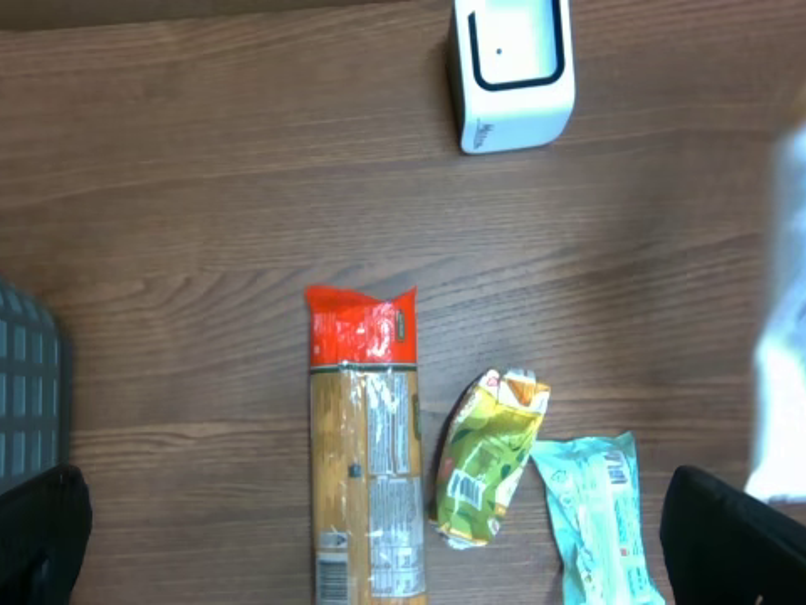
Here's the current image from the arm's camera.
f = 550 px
Query: what is distance of the teal packet at x=586, y=464 to the camera
In m, please. Digits only.
Result: 0.416
Query: In the approach direction, what's the distance between the fingertips and the green packet at x=501, y=410? In m, please. Digits only.
Result: 0.260
Query: Based on this wrist cam shot, is the teal packet at x=586, y=464 left of where the TCP is now? Write 1 for yes and 0 for no.
Result: 0
